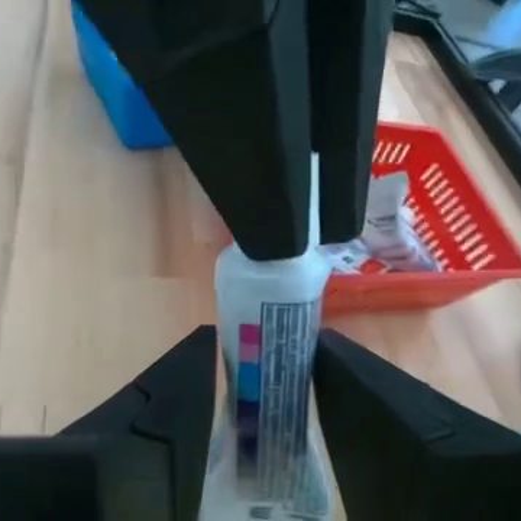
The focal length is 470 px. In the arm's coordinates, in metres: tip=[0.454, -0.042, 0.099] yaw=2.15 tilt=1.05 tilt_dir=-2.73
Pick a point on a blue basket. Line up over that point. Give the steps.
Blue basket: at (132, 115)
Spot straight below the gripper: (274, 343)
Error right in the image ≈ -0.046 m
Error up in the image ≈ 0.180 m
Image right, in the arm's axes = (cos(yaw), sin(yaw)) = (cos(2.15), sin(2.15)) = (-0.547, 0.837)
Image up, in the arm's axes = (-sin(yaw), cos(yaw)) = (-0.837, -0.547)
Move = error right × image right + error up × image up = -0.046 × (-0.547, 0.837) + 0.180 × (-0.837, -0.547) = (-0.125, -0.137) m
Target = tip + move = (0.454, -0.042) + (-0.125, -0.137) = (0.329, -0.179) m
Distance to move = √((-0.125)² + (-0.137)²) = 0.185 m
Lined up before the move (within 0.02 m)? 0.185 ≥ 0.02, so no
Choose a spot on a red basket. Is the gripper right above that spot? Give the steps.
Red basket: at (466, 238)
Spot straight below the gripper: (274, 343)
Error right in the image ≈ 0.153 m
Error up in the image ≈ 0.128 m
Image right, in the arm's axes = (cos(yaw), sin(yaw)) = (cos(2.15), sin(2.15)) = (-0.547, 0.837)
Image up, in the arm's axes = (-sin(yaw), cos(yaw)) = (-0.837, -0.547)
Move = error right × image right + error up × image up = 0.153 × (-0.547, 0.837) + 0.128 × (-0.837, -0.547) = (-0.191, 0.058) m
Target = tip + move = (0.454, -0.042) + (-0.191, 0.058) = (0.263, 0.016) m
Distance to move = √((-0.191)² + 0.058²) = 0.200 m
Lined up (within 0.02 m)? 0.200 ≥ 0.02, so no
